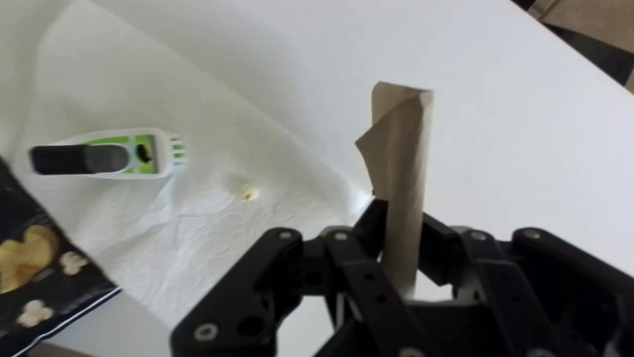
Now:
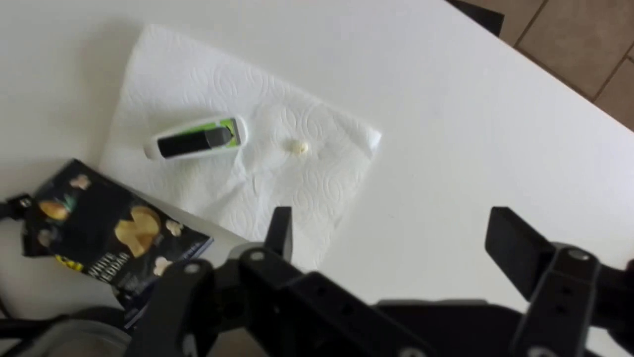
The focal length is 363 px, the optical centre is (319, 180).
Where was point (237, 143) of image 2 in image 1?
[155, 170]
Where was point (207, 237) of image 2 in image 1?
[113, 285]
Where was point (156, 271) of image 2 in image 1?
[24, 320]
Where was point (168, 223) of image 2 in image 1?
[66, 256]
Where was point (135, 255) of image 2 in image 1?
[3, 290]
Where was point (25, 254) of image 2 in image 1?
out of view
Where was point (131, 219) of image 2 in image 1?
[21, 241]
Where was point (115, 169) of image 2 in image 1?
[25, 173]
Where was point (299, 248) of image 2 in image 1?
hidden
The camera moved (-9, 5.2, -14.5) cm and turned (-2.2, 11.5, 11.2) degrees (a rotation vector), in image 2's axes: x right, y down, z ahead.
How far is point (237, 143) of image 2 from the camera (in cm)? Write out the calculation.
Match in image 1: (155, 170)
Lens distortion: small
Corrected for the turn = (155, 170) rotated by (2.2, -11.5, -11.2) degrees = (57, 198)
Parallax in x = 57 - 237 = -180 px
Pixels from centre = 57 - 319 = -262 px
Depth = (focal length × move right - pixels from centre × move ahead) / parallax = (363 × (-9) - (-262) × (-14.5)) / (-180) = (-3267 - 3799) / (-180) = -7066 / (-180) = 39.3 cm
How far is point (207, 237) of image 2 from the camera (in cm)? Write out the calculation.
Match in image 1: (113, 285)
Lens distortion: small
Corrected for the turn = (113, 285) rotated by (2.2, -11.5, -11.2) degrees = (35, 334)
Parallax in x = 35 - 207 = -172 px
Pixels from centre = 35 - 319 = -284 px
Depth = (focal length × move right - pixels from centre × move ahead) / parallax = (363 × (-9) - (-284) × (-14.5)) / (-172) = (-3267 - 4118) / (-172) = -7385 / (-172) = 42.9 cm
